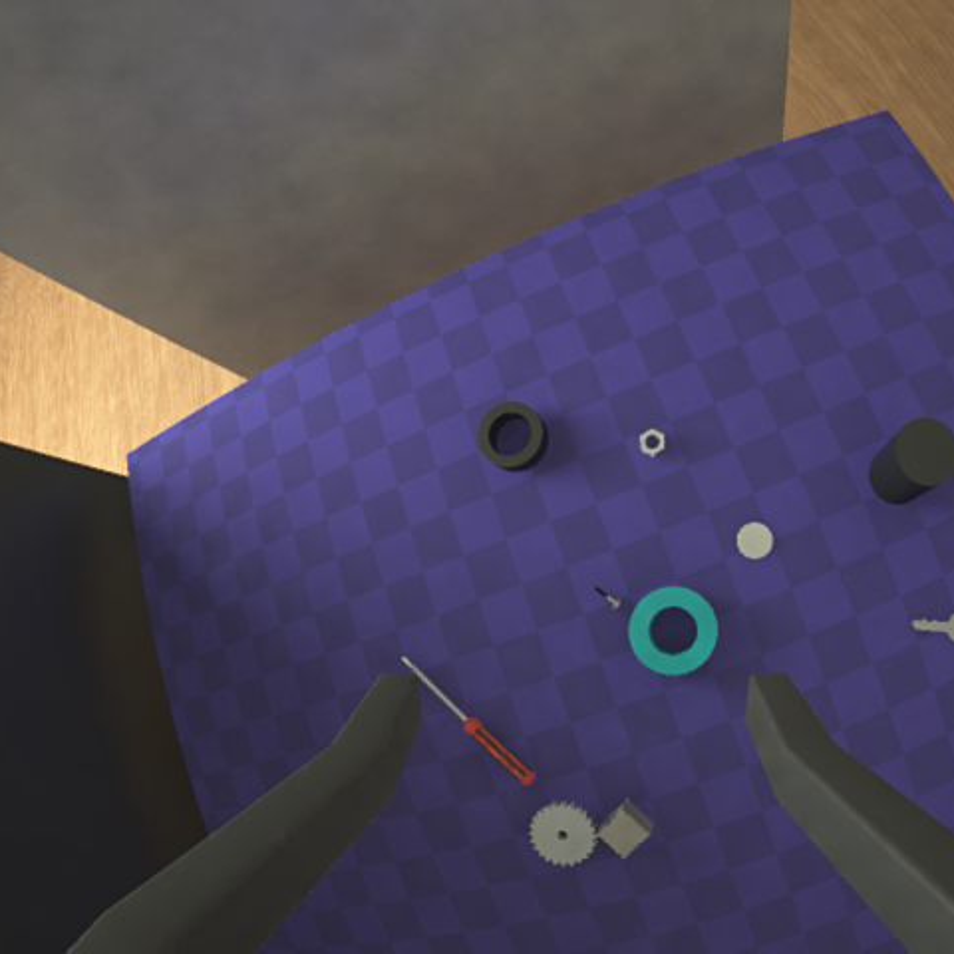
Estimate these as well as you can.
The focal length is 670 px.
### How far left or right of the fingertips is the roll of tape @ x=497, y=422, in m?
0.061 metres to the left

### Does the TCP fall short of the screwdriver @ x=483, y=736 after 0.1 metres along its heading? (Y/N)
Y

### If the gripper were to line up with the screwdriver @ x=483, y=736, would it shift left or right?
Left

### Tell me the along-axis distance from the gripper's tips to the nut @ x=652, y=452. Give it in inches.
12.8 inches

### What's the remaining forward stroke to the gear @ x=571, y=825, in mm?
233 millimetres

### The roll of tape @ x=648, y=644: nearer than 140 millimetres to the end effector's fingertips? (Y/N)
N

